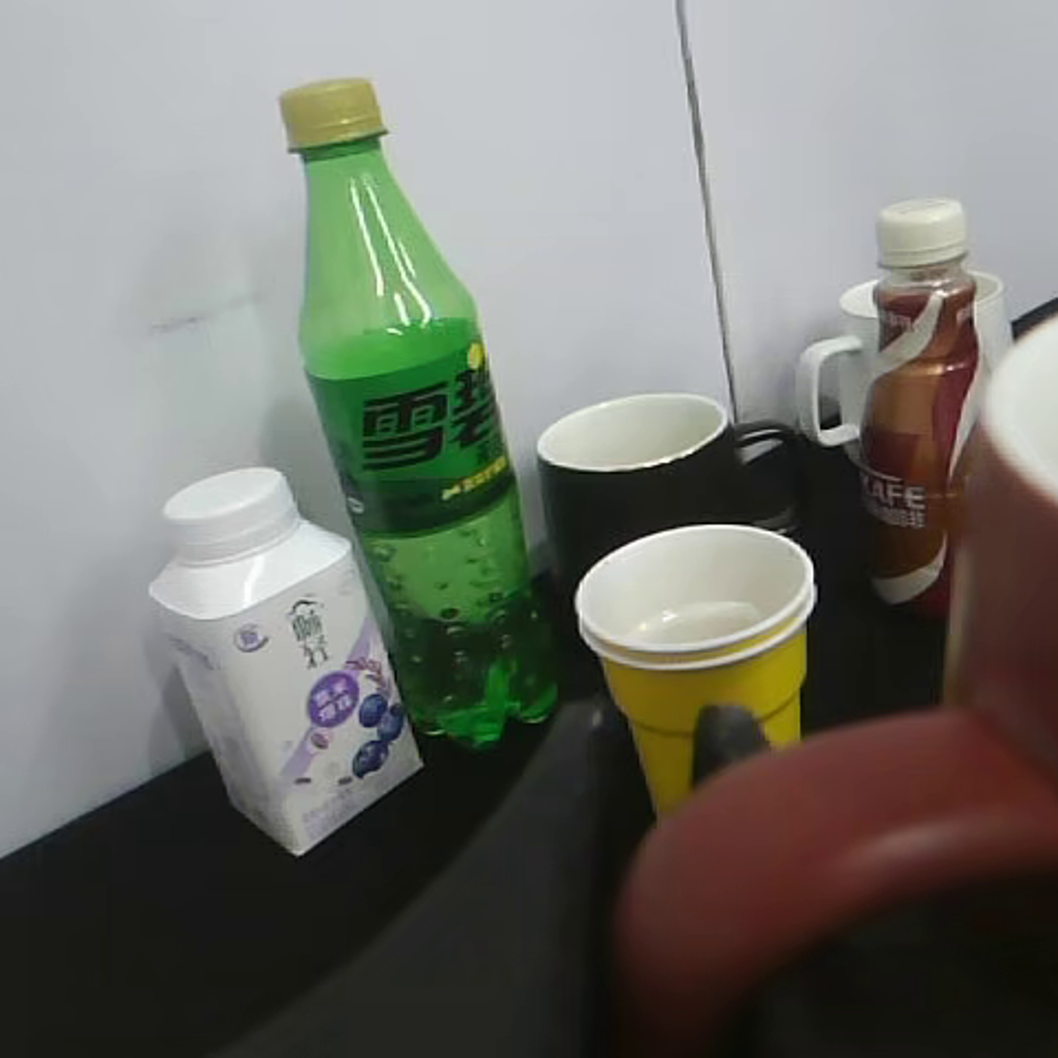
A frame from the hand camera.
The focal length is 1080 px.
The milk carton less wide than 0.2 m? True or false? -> true
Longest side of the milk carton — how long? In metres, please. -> 0.126
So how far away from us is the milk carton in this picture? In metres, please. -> 0.351
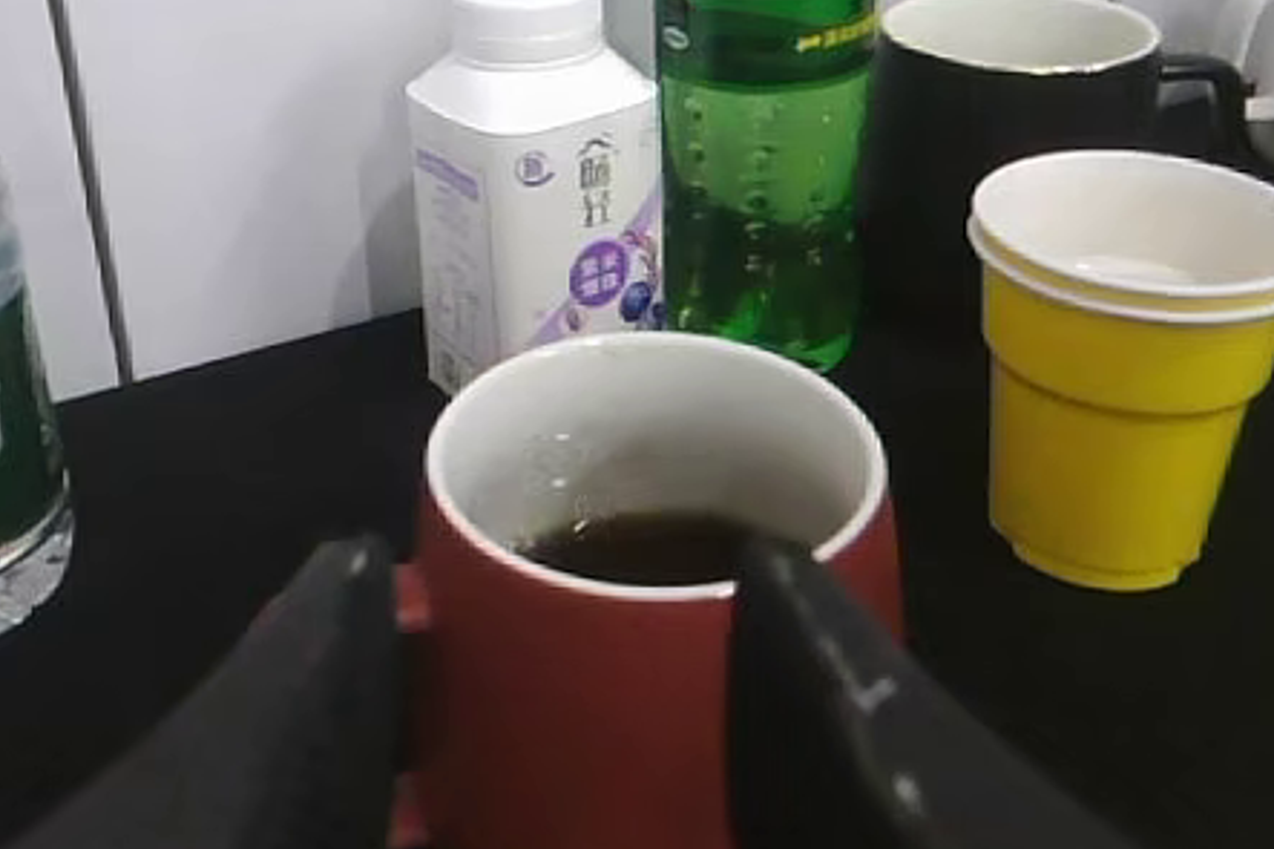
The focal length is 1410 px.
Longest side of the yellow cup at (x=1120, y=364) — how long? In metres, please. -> 0.102
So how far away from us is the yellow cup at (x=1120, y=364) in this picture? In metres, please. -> 0.300
